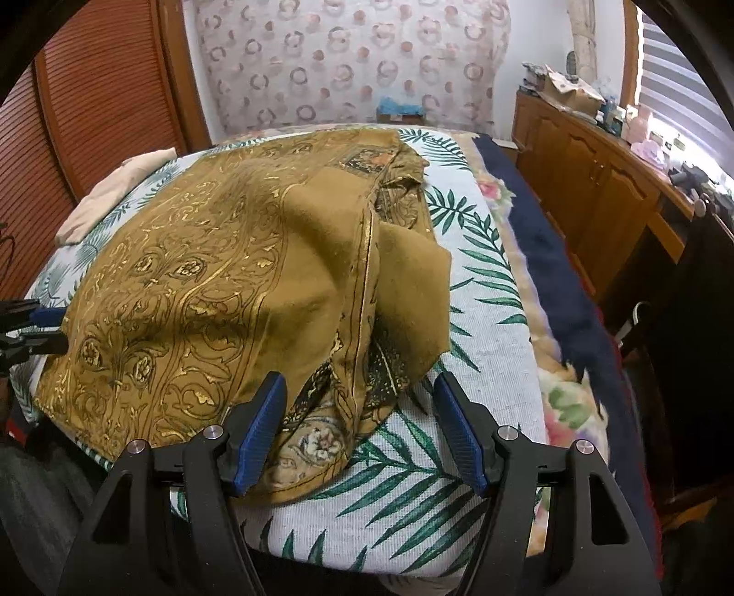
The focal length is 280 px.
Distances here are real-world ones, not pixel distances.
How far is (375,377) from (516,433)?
0.205ft

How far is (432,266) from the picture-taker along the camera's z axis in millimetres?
114

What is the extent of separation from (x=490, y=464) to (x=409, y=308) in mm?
66

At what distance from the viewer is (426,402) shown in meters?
0.119

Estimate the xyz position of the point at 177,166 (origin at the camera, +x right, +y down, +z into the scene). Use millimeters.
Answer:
(-322, -243, 380)

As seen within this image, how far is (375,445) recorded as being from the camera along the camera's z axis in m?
0.108

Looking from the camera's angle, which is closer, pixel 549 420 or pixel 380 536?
pixel 380 536

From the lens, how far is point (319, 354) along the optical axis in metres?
0.115

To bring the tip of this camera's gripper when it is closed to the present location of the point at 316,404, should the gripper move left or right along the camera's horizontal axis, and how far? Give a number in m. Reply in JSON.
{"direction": "left", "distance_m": 0.019}

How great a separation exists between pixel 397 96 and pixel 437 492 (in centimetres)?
219.5

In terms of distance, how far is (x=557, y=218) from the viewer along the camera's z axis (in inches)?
48.70

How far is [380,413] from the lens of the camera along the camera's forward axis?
0.114 meters

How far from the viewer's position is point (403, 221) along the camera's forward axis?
0.608 feet

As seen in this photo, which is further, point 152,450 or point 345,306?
point 345,306

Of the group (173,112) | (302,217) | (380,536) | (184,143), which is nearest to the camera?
(380,536)

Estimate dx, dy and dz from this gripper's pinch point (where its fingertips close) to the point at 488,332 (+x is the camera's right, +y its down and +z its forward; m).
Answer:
(0.067, -0.022, 0.008)

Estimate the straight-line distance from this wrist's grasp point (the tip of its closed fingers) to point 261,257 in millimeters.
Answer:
82

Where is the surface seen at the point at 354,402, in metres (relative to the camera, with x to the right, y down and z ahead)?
(-0.002, 0.038, 0.103)

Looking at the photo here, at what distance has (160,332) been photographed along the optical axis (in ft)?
0.378

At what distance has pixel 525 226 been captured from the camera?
625 millimetres

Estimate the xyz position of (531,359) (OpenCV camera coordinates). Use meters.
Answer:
(0.089, 0.029, 0.124)

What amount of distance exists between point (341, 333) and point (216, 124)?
2.579 m

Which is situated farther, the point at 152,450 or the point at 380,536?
the point at 380,536

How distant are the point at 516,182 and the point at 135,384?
3.506 ft

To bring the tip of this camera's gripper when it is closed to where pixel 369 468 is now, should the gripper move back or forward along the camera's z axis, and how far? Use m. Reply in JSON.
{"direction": "back", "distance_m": 0.028}

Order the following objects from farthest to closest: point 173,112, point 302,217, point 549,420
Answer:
point 173,112 → point 549,420 → point 302,217

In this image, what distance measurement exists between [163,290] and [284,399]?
0.294ft
